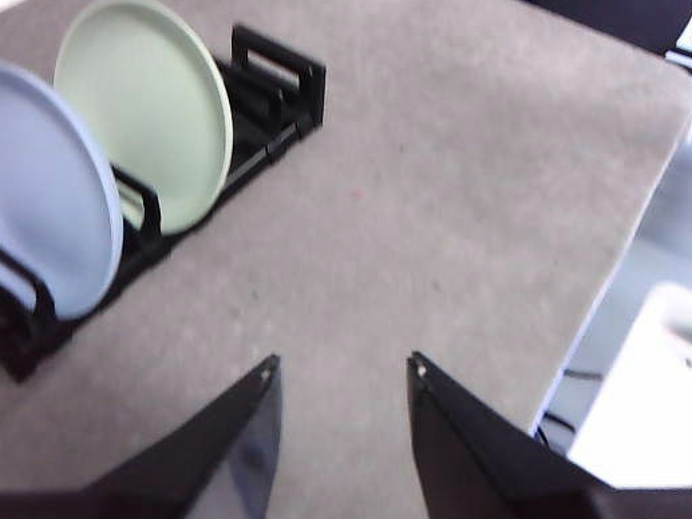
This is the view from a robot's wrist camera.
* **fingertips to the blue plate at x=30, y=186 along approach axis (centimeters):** 35.0
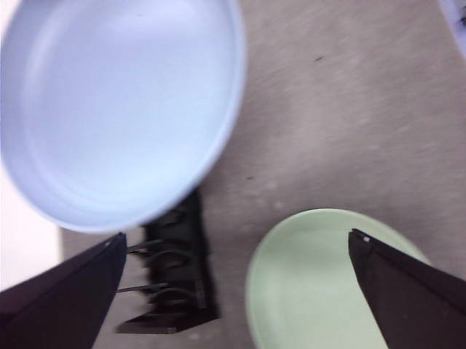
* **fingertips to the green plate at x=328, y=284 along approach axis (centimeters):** 16.7
